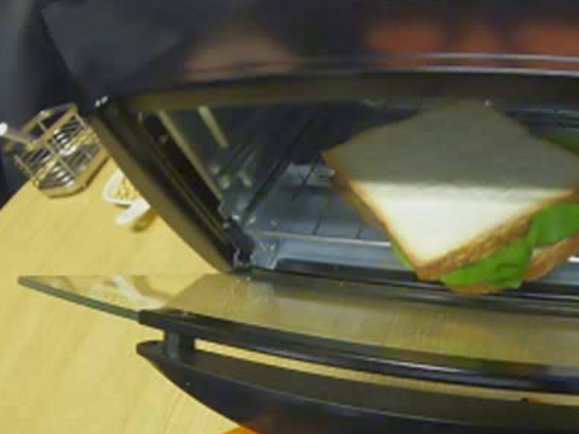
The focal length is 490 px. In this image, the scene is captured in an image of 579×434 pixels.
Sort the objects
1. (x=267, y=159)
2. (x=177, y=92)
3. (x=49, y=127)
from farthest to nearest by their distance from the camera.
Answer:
1. (x=49, y=127)
2. (x=267, y=159)
3. (x=177, y=92)

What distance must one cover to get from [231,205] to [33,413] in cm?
27.7

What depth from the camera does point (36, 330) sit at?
0.434 m

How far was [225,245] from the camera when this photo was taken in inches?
13.01

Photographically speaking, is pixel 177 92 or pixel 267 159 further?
pixel 267 159

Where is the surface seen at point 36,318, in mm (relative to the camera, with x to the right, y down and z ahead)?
(-270, 111, 449)

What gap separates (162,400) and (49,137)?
47.8 cm

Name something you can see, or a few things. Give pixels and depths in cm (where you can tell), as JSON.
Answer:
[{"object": "black toaster oven", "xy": [487, 42]}, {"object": "table", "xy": [40, 393], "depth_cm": 36.7}, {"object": "wire basket", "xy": [52, 144]}]

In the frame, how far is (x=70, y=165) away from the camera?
0.652 m

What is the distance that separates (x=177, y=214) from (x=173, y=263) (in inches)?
6.03

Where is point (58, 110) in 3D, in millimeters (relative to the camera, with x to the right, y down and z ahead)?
(-373, -191, 695)

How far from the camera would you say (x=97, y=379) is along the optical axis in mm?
355

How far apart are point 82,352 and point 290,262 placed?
21.7 cm

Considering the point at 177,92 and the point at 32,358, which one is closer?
the point at 177,92

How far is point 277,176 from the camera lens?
0.352m

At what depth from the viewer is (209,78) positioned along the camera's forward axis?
0.661 ft

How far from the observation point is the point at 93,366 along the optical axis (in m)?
0.368

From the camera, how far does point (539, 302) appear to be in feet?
0.741
